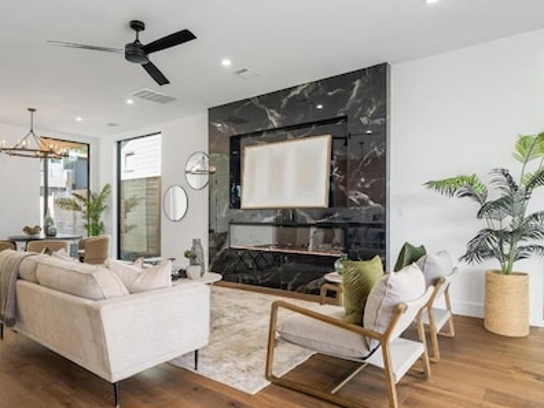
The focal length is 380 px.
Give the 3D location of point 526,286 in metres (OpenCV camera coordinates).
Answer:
(2.43, 0.80, 3.75)

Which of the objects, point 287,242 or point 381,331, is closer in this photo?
point 381,331

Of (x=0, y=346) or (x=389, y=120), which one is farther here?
(x=389, y=120)

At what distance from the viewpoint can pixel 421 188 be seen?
4.70 meters

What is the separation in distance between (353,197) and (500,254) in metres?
1.77

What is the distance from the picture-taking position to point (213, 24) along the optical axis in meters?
3.69

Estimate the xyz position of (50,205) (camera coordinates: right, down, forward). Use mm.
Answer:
(-4992, 36, 8158)

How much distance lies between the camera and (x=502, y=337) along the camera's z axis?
3699mm

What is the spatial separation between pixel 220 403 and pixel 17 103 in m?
6.13

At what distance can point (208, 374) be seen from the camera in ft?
8.91

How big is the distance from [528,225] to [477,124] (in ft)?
4.19

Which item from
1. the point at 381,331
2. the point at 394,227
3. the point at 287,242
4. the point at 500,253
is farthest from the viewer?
the point at 287,242

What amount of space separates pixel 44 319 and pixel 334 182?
3.81 metres

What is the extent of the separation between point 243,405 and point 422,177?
349 centimetres

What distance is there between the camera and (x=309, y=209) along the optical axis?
17.9 feet

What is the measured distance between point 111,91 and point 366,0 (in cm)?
386

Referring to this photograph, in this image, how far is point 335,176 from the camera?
17.2ft

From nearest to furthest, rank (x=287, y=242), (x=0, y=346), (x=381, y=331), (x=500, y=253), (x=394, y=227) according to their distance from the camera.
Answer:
(x=381, y=331) → (x=0, y=346) → (x=500, y=253) → (x=394, y=227) → (x=287, y=242)

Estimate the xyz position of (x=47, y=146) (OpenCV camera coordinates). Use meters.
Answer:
(-3.61, -0.92, 5.85)

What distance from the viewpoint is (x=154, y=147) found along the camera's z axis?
8099mm

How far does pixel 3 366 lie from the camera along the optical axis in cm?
274

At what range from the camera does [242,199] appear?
242 inches

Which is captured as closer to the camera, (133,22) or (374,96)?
(133,22)
